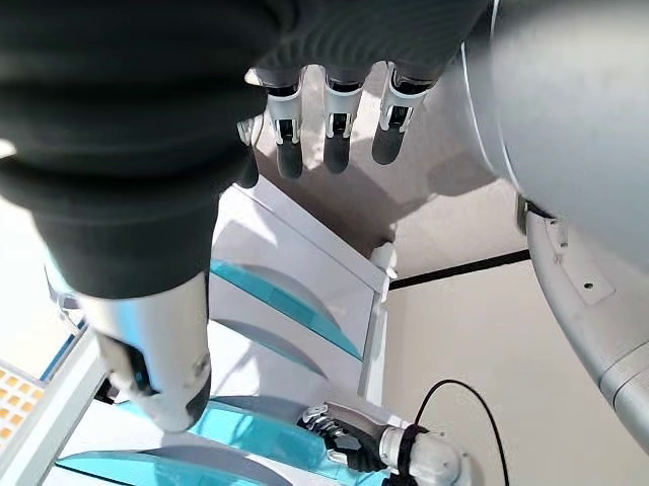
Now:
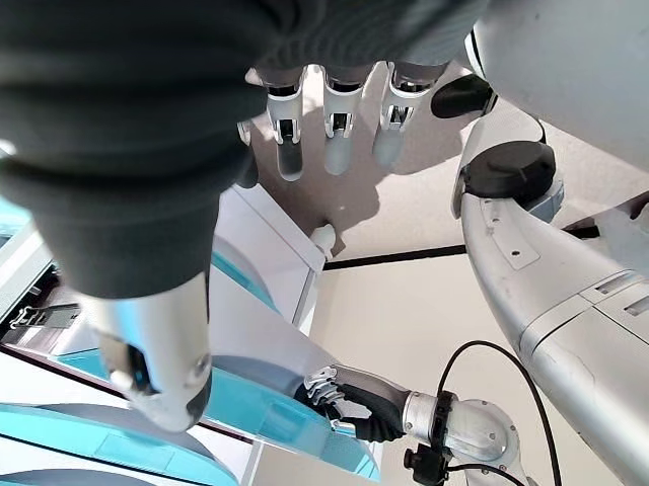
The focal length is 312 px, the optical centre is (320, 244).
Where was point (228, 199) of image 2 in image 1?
[286, 236]
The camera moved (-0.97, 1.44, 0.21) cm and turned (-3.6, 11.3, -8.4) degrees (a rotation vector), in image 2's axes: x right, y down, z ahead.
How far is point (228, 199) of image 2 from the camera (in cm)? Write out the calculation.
Same point in image 1: (286, 236)
Lens distortion: small
Corrected for the turn = (286, 236) rotated by (3.6, -11.3, 8.4) degrees = (225, 206)
Disparity in y = 206 - 199 = 7 px, too small to triangulate
Estimated depth ≈ 65.8 cm
